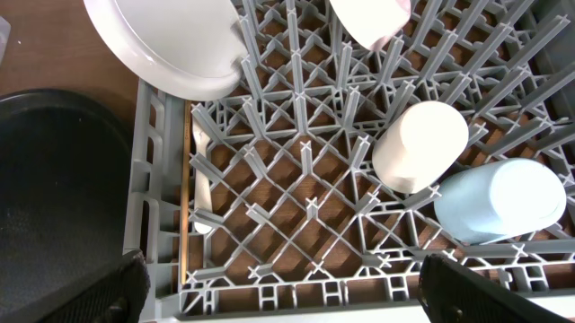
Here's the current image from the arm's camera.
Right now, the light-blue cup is twenty-two centimetres from the gripper tips.
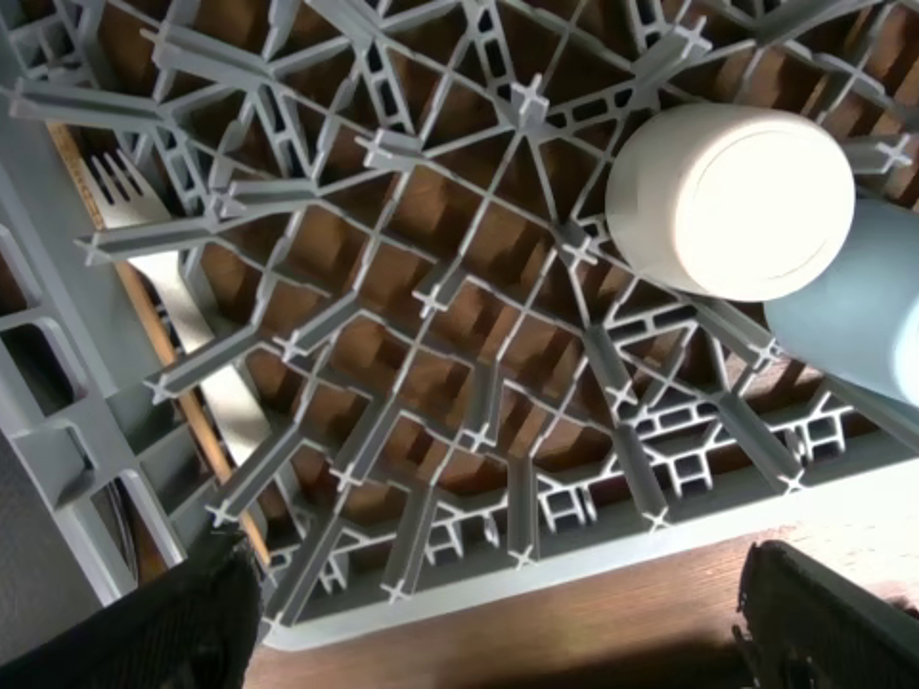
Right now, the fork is twenty-seven centimetres from the gripper tips.
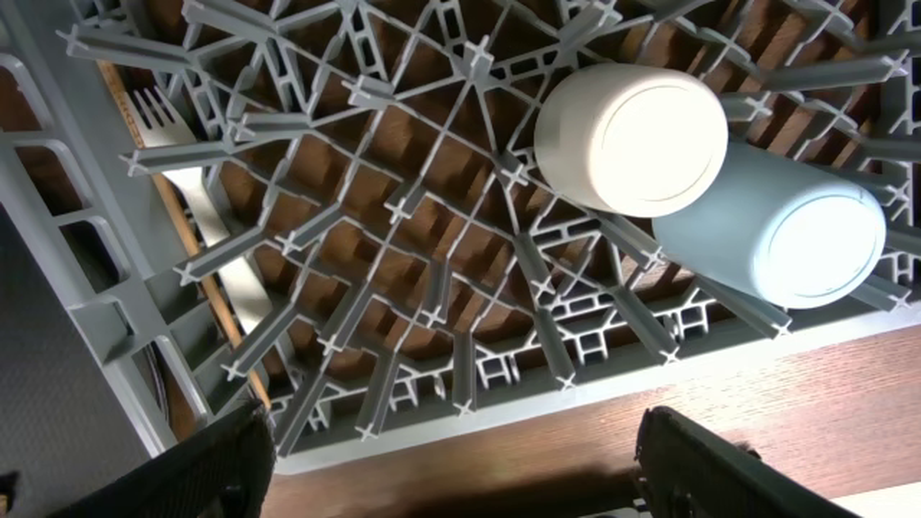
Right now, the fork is twenty-seven centimetres from the gripper tips.
